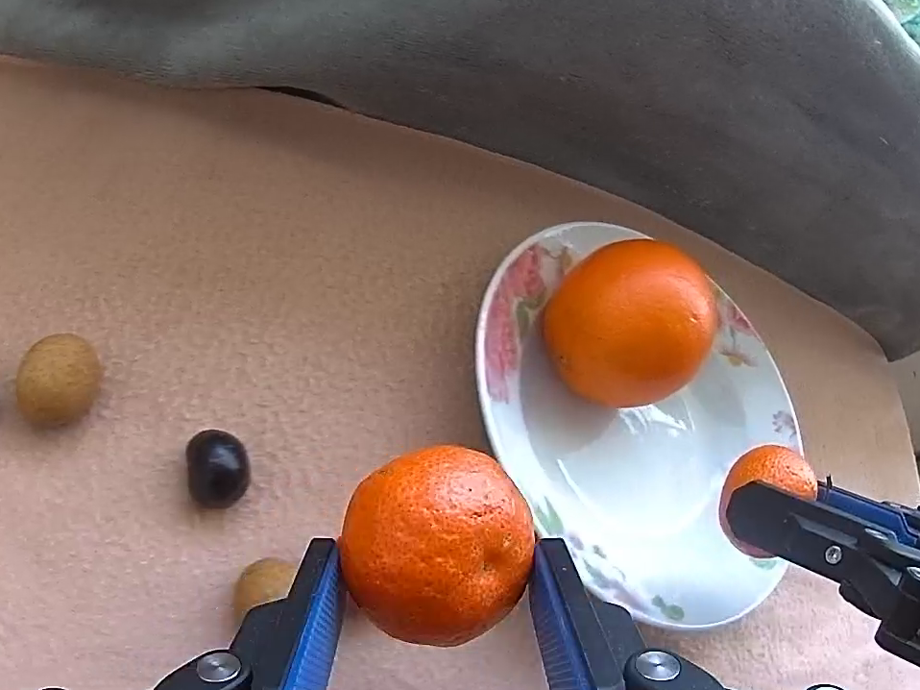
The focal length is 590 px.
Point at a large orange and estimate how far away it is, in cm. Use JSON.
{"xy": [436, 542], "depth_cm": 10.4}
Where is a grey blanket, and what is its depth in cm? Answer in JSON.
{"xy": [617, 17], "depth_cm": 18.0}
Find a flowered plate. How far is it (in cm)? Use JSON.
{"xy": [628, 485], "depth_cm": 23.6}
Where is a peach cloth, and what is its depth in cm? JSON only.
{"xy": [276, 268], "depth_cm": 21.5}
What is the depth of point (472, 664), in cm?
18.6
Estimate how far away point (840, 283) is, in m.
0.340
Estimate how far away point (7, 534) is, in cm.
14.3
